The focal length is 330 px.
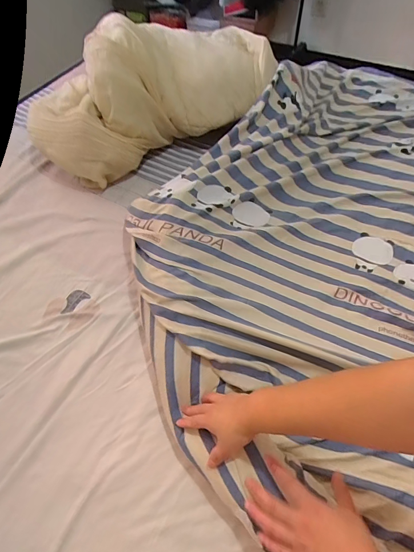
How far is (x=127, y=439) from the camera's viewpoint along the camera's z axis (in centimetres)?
59.7

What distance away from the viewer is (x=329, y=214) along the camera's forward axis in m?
0.817

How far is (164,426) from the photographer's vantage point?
0.600 metres

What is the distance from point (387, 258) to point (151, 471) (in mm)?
652

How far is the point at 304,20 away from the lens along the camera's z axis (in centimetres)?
188.4

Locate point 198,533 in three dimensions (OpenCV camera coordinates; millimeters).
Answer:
(-14, 398, 514)

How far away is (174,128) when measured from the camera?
3.282ft

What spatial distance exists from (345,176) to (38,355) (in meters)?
0.883

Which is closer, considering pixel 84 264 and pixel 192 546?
pixel 192 546

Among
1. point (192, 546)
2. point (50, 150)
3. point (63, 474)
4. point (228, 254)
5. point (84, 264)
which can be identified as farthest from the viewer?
point (50, 150)

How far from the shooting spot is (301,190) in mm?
861

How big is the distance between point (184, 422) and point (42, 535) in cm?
27.5

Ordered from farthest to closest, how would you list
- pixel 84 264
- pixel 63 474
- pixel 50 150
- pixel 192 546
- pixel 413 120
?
pixel 413 120 > pixel 50 150 > pixel 84 264 > pixel 63 474 > pixel 192 546

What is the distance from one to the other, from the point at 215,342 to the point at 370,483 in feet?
1.061

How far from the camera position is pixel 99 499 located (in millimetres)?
545

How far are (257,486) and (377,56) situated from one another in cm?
207.6

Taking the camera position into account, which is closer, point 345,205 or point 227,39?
point 345,205

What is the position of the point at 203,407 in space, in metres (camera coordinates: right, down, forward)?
(-0.006, 0.212, 0.538)

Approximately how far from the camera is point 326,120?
1040 mm

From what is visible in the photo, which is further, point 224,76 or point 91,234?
point 224,76

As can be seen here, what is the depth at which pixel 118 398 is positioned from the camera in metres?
0.638

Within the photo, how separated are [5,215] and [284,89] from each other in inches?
33.70

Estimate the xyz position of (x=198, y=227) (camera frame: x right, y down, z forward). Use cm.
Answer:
(-1.8, -10.3, 70.7)
